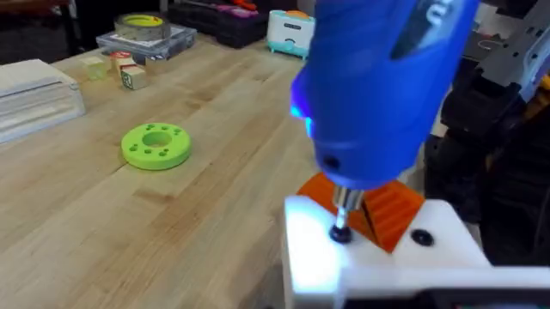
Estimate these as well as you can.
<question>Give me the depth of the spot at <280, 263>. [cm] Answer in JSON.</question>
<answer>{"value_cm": 32.2}</answer>
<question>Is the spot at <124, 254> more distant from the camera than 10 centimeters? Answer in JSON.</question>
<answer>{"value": true}</answer>
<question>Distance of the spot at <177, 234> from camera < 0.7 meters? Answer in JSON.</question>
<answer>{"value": true}</answer>
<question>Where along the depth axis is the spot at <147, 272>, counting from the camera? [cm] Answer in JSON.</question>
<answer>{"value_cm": 29.3}</answer>
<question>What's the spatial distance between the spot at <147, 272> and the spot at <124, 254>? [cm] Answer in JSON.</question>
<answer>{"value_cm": 3.2}</answer>
